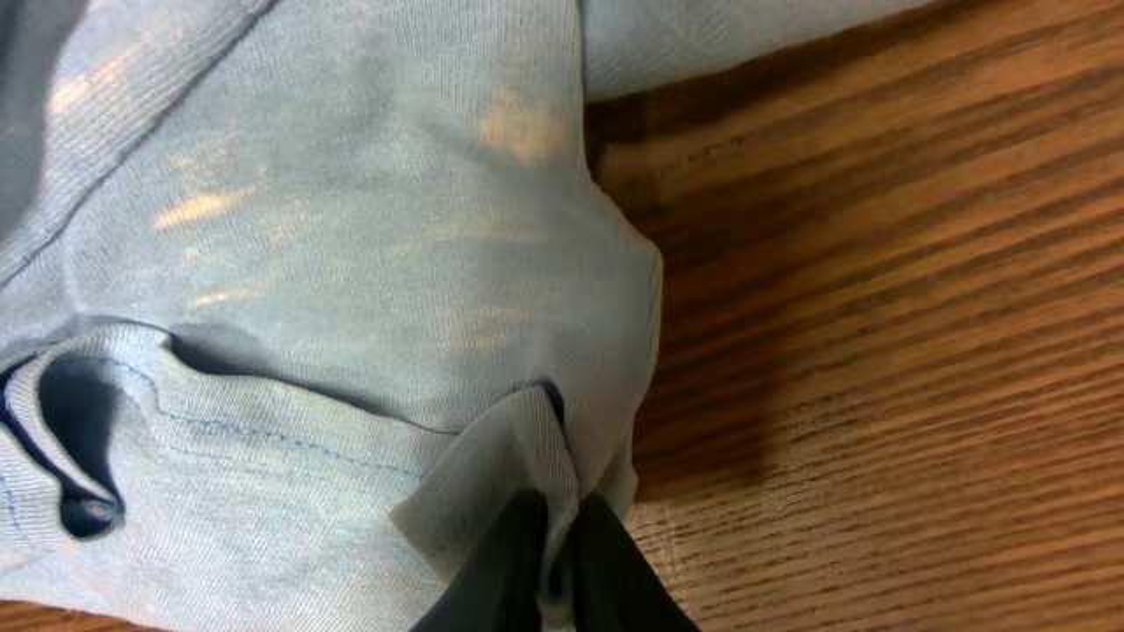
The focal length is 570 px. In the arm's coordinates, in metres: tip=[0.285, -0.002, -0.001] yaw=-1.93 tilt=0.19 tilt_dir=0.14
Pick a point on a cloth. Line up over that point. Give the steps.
Cloth: pixel (329, 272)
Spot straight below the gripper: (559, 498)
Offset right in the picture ≈ -0.037 m
Offset up in the picture ≈ 0.041 m
Picture right, in the arm's axes = (cos(yaw), sin(yaw)) = (cos(-1.93), sin(-1.93)) = (-0.352, -0.936)
Picture up, in the arm's axes = (-sin(yaw), cos(yaw)) = (0.936, -0.352)
Move = offset right × picture right + offset up × picture up = -0.037 × (-0.352, -0.936) + 0.041 × (0.936, -0.352) = (0.051, 0.020) m
New position = tip + move = (0.285, -0.002) + (0.051, 0.020) = (0.336, 0.018) m
Distance to move = √(0.051² + 0.020²) = 0.055 m
Already lined up (within 0.02 m)? 0.055 ≥ 0.02, so no
